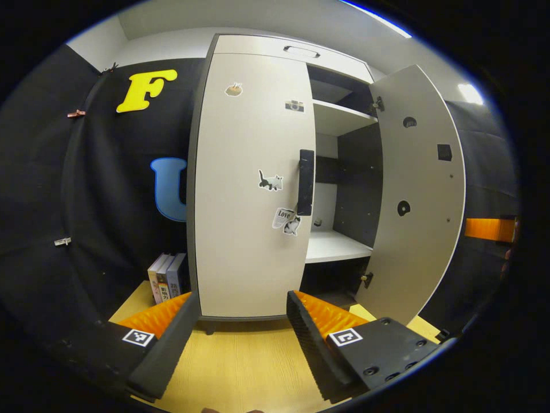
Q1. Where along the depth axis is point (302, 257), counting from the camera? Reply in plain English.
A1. From the viewpoint of this photo, point (302, 257) is 0.416 m away.

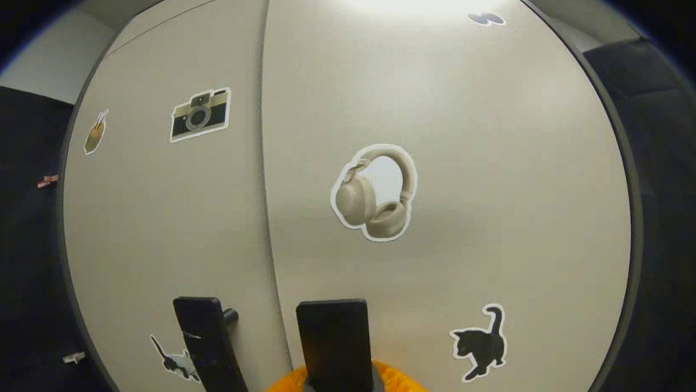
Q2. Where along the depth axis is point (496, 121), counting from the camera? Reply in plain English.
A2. From the viewpoint of this photo, point (496, 121) is 0.141 m away.

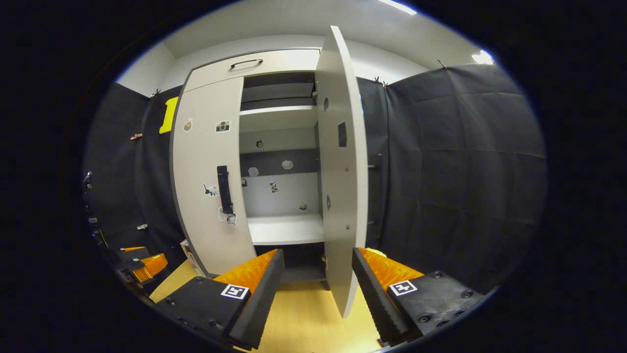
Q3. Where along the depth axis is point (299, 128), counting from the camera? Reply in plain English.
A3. From the viewpoint of this photo, point (299, 128) is 0.689 m away.

